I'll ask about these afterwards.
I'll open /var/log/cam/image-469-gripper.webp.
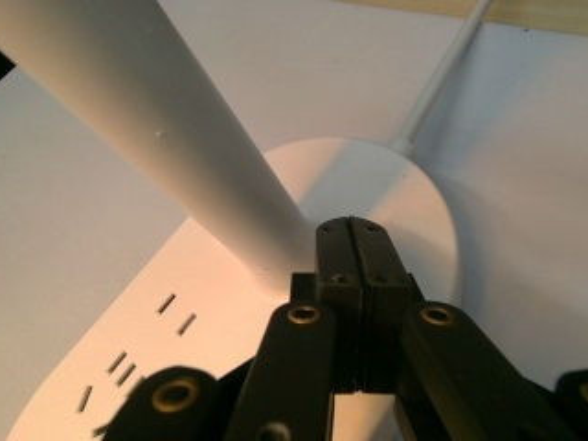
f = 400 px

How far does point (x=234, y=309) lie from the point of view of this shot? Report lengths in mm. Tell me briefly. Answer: Somewhere near 128 mm.
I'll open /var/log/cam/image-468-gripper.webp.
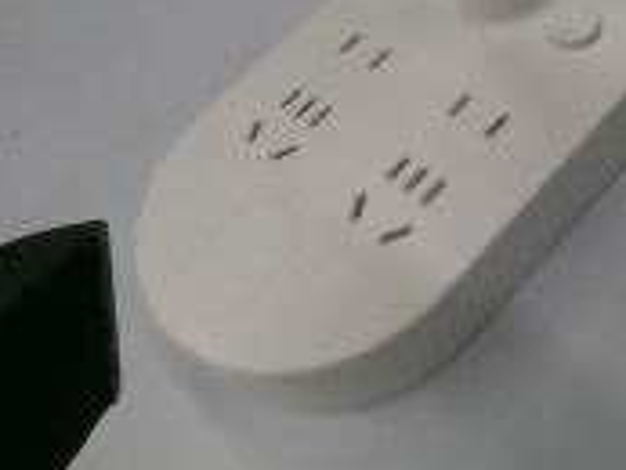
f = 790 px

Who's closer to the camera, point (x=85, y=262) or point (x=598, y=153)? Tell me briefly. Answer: Point (x=85, y=262) is closer to the camera.
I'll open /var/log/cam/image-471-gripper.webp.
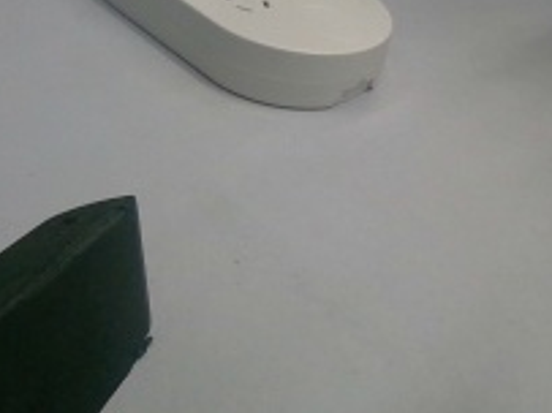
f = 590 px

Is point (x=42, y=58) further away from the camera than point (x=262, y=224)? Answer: Yes
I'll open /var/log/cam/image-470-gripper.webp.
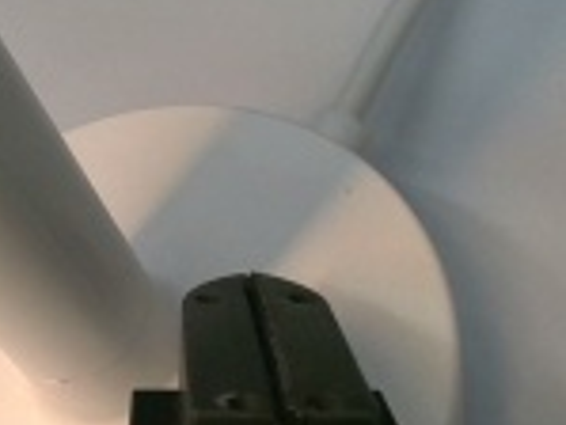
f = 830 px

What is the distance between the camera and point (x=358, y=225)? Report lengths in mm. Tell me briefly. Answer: Estimated at 131 mm.
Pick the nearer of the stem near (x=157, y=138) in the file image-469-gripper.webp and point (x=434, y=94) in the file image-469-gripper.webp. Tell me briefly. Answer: The closer one is the stem near (x=157, y=138) in the file image-469-gripper.webp.
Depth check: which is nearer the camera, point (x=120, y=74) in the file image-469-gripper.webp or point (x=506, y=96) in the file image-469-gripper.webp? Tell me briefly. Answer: Closer: point (x=120, y=74) in the file image-469-gripper.webp
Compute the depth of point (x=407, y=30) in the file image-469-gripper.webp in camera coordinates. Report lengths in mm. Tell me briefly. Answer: Its depth is about 206 mm.
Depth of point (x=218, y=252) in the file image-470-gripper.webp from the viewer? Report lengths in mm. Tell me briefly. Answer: Estimated at 132 mm.
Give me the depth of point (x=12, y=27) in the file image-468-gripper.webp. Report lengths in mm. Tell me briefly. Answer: About 351 mm.
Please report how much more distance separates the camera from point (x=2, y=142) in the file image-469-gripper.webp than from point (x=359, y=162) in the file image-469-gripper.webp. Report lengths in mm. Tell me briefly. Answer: Just about 183 mm.
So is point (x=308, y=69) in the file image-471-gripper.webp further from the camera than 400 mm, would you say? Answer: No
